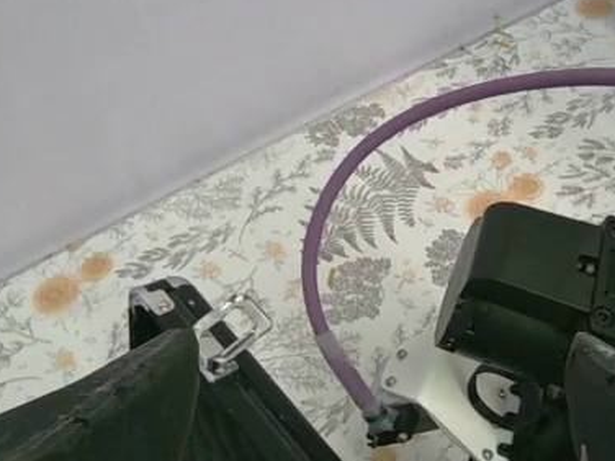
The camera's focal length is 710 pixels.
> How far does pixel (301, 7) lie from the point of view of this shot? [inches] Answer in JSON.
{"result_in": 24.4}
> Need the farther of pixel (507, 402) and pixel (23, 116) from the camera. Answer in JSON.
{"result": "pixel (23, 116)"}
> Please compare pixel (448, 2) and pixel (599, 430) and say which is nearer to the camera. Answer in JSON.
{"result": "pixel (599, 430)"}
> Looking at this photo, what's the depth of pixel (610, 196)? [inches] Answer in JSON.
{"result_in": 23.5}
